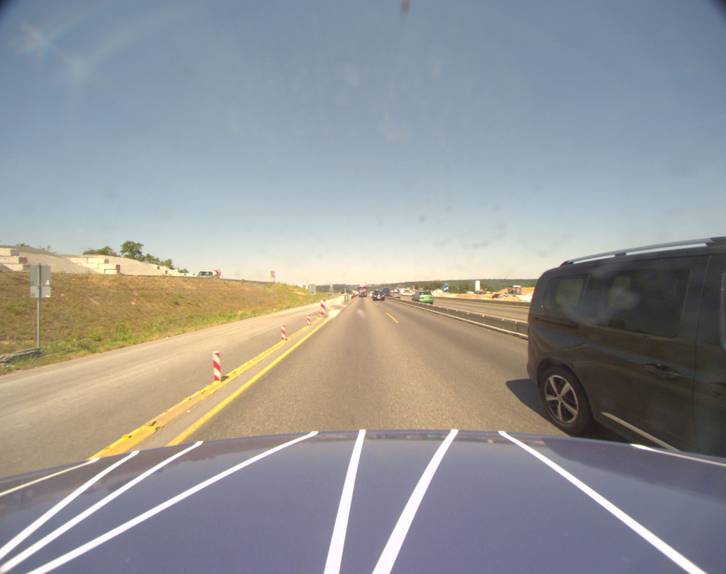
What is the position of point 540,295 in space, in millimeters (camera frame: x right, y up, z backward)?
(2109, -111, -3236)

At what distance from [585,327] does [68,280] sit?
69.2 feet

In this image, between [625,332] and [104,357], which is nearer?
[625,332]

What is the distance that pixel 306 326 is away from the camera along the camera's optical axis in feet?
39.5

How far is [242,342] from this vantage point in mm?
9663

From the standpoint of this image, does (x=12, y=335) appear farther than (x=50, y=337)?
No

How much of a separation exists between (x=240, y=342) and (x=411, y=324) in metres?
7.56

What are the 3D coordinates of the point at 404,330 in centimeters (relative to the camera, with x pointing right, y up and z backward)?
(173, -184, -1139)

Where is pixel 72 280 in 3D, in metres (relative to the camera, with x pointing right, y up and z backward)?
(-15.32, 0.34, -14.30)

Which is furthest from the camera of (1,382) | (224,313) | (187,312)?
(224,313)

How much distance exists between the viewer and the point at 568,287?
2874mm

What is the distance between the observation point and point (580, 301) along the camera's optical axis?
2730mm

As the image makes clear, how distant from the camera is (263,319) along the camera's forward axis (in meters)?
18.4

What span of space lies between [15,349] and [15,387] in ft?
17.7

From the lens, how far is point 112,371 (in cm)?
631

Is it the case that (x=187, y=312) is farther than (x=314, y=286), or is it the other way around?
(x=314, y=286)

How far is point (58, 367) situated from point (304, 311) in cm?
1764

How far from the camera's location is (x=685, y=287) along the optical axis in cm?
255

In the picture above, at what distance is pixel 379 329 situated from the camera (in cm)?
1182

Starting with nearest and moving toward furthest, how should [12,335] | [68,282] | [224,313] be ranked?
1. [12,335]
2. [68,282]
3. [224,313]

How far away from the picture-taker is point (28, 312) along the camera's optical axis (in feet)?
34.1

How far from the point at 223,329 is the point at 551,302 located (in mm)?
14046

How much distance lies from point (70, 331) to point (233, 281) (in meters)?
23.5
